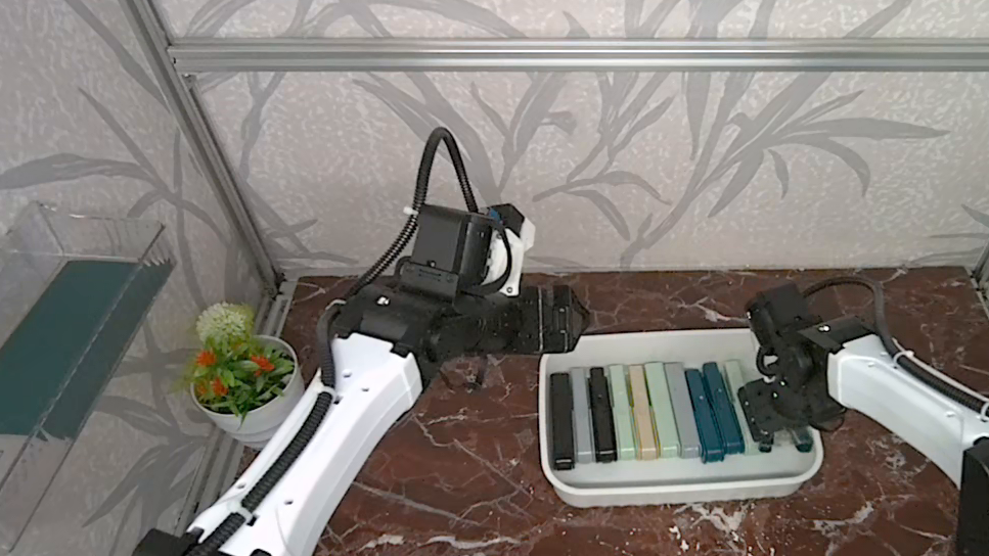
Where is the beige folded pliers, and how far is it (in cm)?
(646, 443), 99.1 cm
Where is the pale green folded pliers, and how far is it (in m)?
(657, 376), 1.060 m
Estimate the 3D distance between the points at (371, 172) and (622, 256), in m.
0.415
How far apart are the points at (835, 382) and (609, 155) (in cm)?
55.9
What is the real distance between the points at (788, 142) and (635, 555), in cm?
62.0
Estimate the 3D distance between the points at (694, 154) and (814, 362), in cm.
50.0
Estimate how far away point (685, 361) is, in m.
1.092
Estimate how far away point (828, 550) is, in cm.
93.3
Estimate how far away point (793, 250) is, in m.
1.250
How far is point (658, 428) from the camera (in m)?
1.003
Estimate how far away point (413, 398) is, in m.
0.567
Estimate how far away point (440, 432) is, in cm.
104.0
